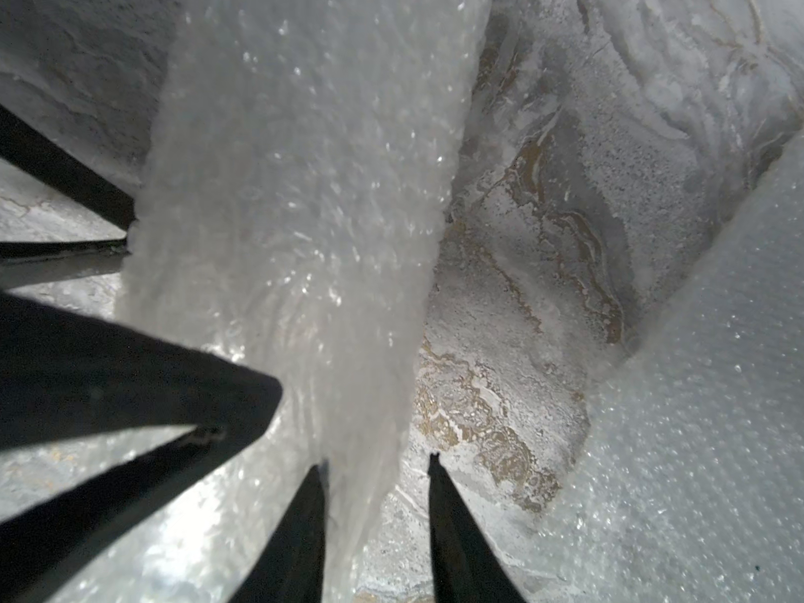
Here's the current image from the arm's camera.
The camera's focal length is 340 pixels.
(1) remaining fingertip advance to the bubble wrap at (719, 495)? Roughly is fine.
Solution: ~8 cm
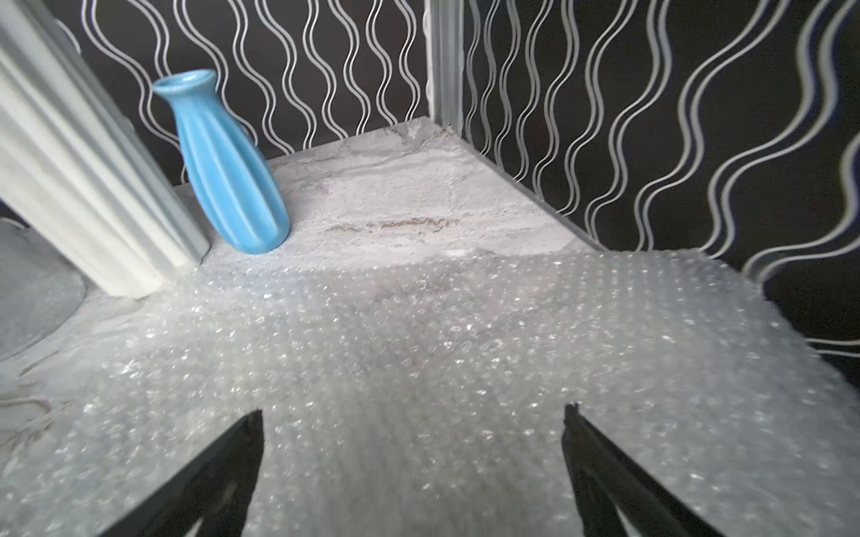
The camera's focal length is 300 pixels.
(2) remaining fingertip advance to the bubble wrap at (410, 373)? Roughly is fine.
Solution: ~7 cm
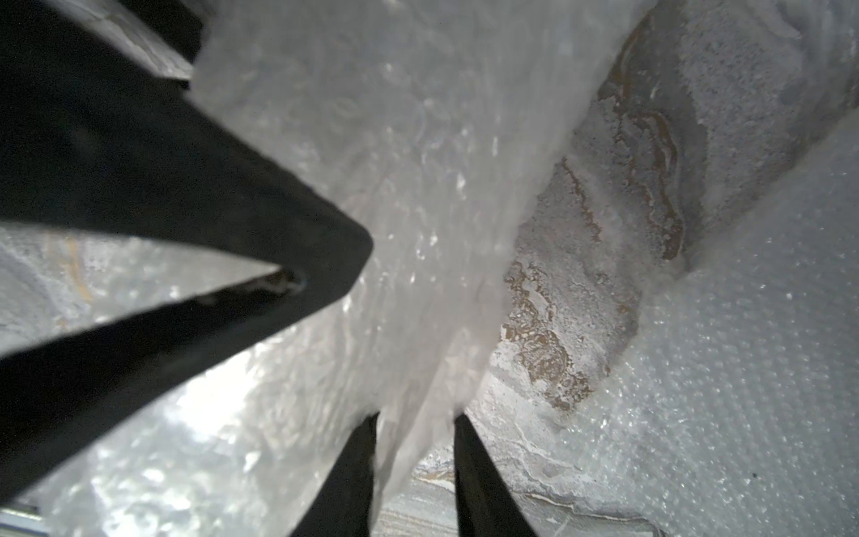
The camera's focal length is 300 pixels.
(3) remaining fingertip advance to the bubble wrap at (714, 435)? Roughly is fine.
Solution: ~8 cm
